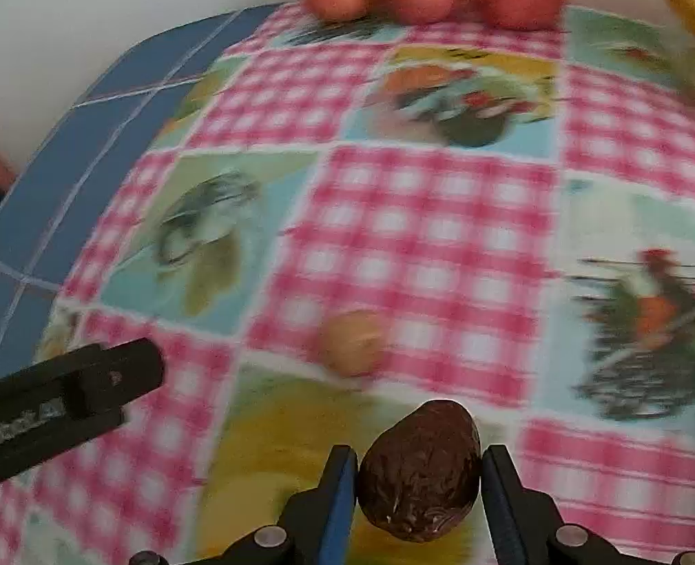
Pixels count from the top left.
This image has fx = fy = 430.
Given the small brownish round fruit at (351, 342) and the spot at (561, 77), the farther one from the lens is the spot at (561, 77).
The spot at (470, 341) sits 16.0 centimetres from the camera.
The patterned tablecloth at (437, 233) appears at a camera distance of 19.0 centimetres.
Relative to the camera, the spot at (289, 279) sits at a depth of 19.8 centimetres.
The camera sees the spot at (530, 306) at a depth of 16.1 centimetres.
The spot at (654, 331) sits 14.1 centimetres from the camera.
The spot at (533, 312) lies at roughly 15.9 centimetres from the camera.
